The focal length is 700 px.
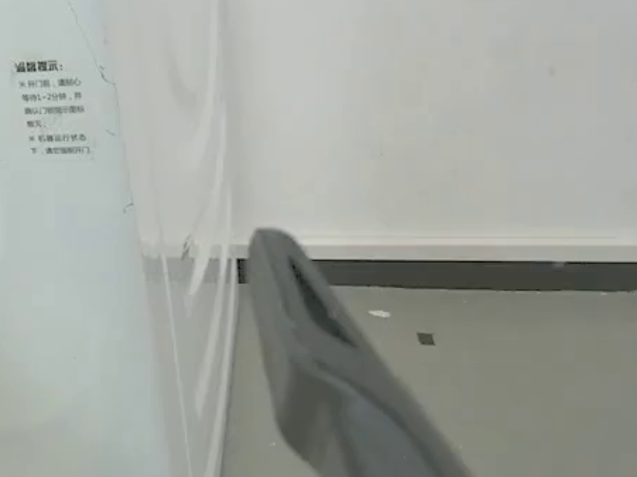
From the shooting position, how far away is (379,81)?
828mm

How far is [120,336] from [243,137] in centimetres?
52.4

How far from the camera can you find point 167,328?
405 mm

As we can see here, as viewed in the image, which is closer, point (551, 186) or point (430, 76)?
point (430, 76)

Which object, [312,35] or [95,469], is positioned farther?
[312,35]

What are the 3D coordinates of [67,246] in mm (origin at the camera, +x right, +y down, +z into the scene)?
(-123, 4, 331)

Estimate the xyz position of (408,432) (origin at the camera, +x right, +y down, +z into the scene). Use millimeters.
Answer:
(9, 21, 83)

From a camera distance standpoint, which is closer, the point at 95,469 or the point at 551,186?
the point at 95,469

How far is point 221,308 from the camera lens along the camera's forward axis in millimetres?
713

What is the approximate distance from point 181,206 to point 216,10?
1.135 ft

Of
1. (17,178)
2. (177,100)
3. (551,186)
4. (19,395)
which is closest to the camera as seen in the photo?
(17,178)

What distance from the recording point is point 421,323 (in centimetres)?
91.8

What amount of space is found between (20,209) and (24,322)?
0.240 ft

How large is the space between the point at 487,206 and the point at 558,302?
15.1cm

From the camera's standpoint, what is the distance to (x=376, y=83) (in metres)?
0.83

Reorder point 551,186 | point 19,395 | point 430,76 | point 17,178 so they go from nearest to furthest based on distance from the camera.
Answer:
point 17,178
point 19,395
point 430,76
point 551,186

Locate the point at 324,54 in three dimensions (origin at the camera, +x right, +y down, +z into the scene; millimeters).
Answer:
(4, -207, 808)

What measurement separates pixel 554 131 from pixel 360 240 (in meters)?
0.24

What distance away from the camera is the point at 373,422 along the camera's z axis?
0.272 feet

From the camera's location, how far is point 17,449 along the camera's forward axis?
412 mm

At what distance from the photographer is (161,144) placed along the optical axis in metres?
0.39

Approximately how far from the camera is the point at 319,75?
820 mm
